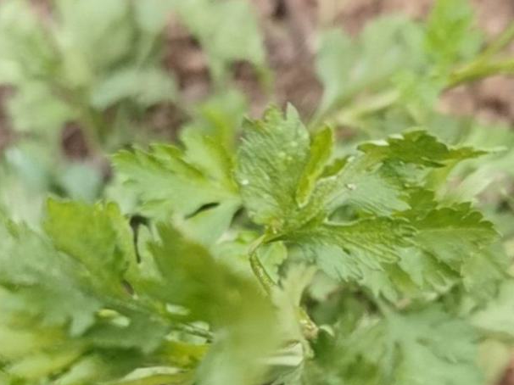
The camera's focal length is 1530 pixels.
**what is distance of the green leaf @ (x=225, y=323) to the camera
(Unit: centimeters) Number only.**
28.7

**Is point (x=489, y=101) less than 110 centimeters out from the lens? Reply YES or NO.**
YES

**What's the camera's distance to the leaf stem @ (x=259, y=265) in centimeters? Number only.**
32.4

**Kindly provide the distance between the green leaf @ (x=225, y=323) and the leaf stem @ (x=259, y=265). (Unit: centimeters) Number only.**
4.0

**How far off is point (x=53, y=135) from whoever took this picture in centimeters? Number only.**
49.2

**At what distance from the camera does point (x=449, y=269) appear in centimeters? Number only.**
33.4

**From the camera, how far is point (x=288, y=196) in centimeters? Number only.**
32.6

